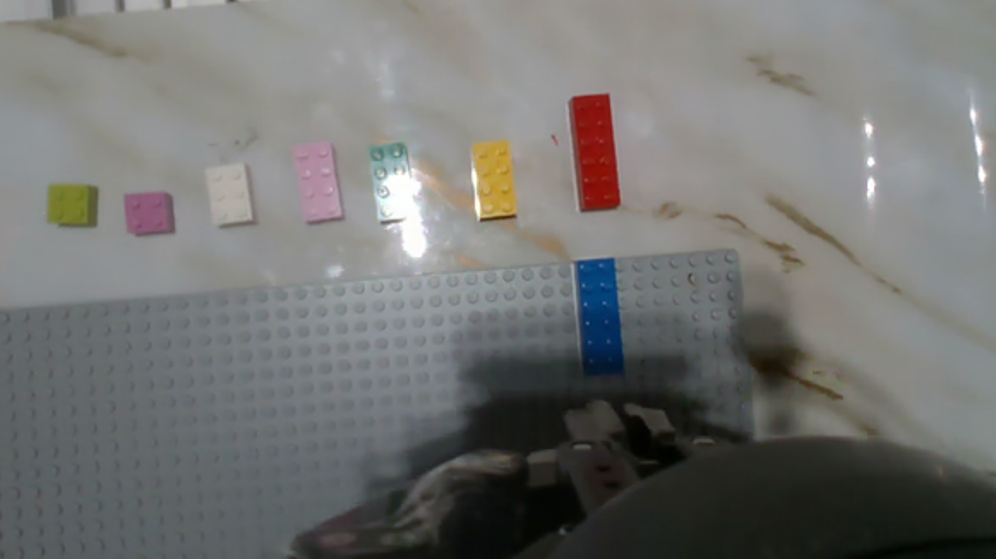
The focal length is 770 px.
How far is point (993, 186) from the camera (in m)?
0.34
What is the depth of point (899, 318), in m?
0.34
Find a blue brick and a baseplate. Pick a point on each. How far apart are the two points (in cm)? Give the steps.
Blue brick: at (597, 283), depth ≈ 33.0 cm
Baseplate: at (163, 427), depth ≈ 32.0 cm
Difference in the image plane ≈ 18.9 cm
Depth difference = 33.0 - 32.0 = 1.0 cm
Total distance = √(difference in the image plane² + depth difference²) = √(18.9² + 1.0²) = 18.9 cm
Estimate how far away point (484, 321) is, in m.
0.33
